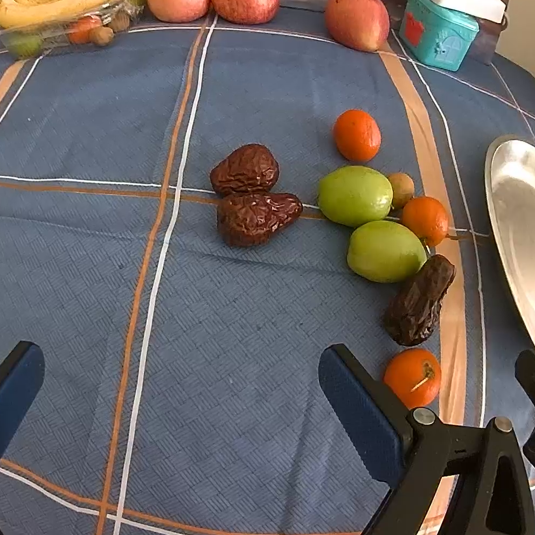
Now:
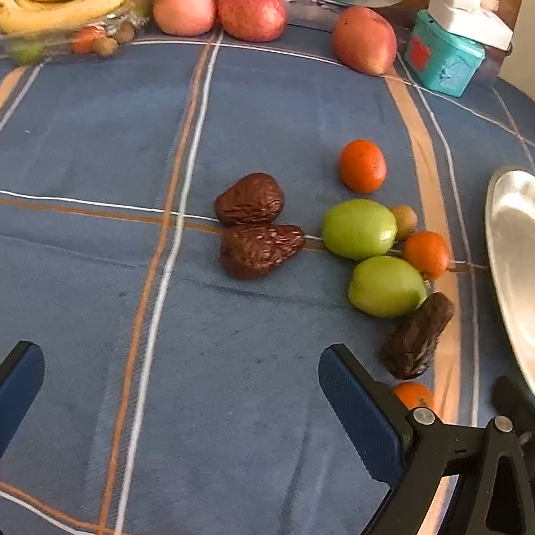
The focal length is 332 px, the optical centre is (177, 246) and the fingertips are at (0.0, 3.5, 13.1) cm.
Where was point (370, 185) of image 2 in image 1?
[365, 153]
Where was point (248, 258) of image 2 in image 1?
[243, 224]
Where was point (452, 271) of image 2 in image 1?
[453, 239]
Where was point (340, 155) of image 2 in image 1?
[334, 125]
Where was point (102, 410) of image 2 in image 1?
[103, 381]
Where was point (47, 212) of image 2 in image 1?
[48, 192]
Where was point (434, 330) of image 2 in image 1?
[436, 292]
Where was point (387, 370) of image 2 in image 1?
[390, 336]
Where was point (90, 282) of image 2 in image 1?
[90, 256]
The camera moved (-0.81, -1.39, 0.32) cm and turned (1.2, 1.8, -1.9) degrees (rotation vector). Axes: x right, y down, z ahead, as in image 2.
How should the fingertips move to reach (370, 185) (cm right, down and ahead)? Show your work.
In image 1: (365, 153)
Lens distortion: too large to triangulate
Depth ≈ 20.1 cm
Right of the camera ≈ 13.5 cm
Down from the camera ≈ -4.2 cm
From the fingertips = (right, down, depth) - fingertips = (13.5, -4.2, 20.1) - (0.0, 3.5, 13.1) = (13.5, -7.7, 7.0) cm
Between the fingers? no
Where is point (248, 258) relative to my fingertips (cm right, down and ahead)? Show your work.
In image 1: (243, 224)
Lens distortion: small
Corrected for the turn = (243, 224) rotated by (-1.2, -1.8, 1.9) degrees = (233, 233)
Shift in y = 233 - 258 = -25 px
Pixels from centre = 233 - 246 = -13 px
Depth = (focal length × move down - pixels from centre × move ahead) / shift = (332 × (-1.39) - (-13) × 0.32) / (-25) = (-461.48 - (-4.16)) / (-25) = -457.32 / (-25) = 18.3 cm
Right of the camera = (x - centre x) × depth / focal length = (248 - 177) × 18.3 / 332 = 3.9 cm
Down from the camera = (y - centre y) × depth / focal length = (258 - 246) × 18.3 / 332 = 0.7 cm
From the fingertips = (right, down, depth) - fingertips = (3.9, 0.7, 18.3) - (0.0, 3.5, 13.1) = (3.9, -2.8, 5.2) cm
Between the fingers? no
